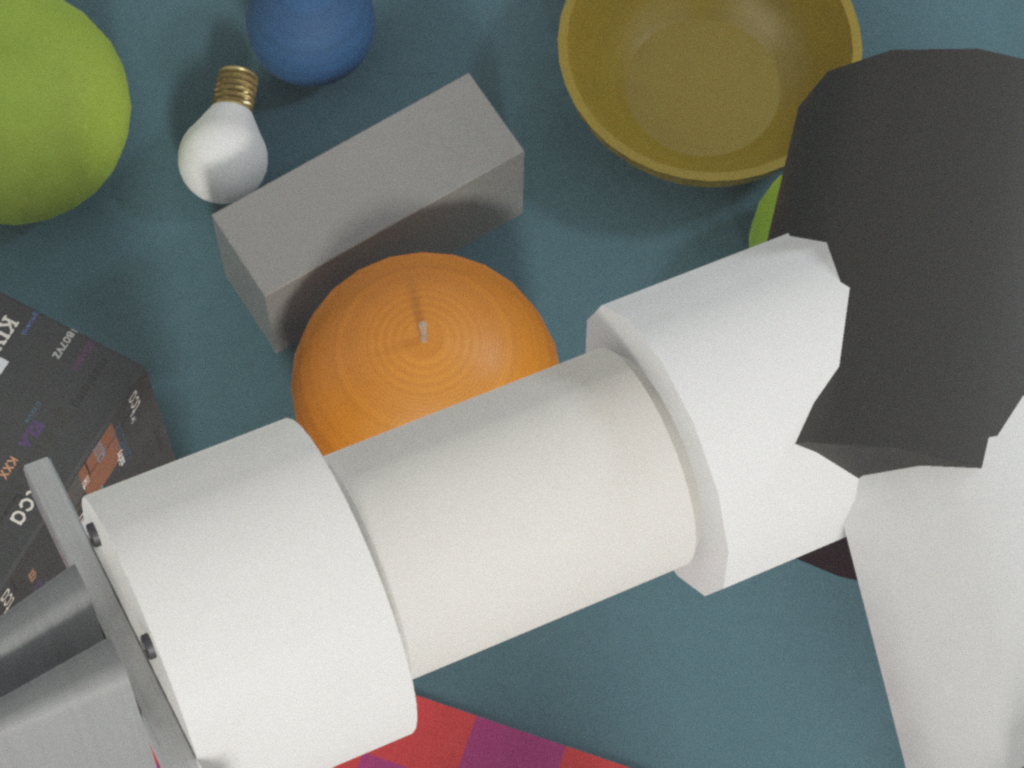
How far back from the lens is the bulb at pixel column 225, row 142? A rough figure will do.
about 817 mm
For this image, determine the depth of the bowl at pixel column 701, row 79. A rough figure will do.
about 856 mm
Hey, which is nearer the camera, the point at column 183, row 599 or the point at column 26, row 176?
the point at column 183, row 599
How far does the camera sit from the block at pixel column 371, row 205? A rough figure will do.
about 791 mm
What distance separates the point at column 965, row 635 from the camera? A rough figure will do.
about 470 mm
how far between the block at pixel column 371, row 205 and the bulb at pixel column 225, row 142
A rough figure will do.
about 59 mm
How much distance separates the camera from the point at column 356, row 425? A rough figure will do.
about 743 mm
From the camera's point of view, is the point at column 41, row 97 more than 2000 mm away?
nope
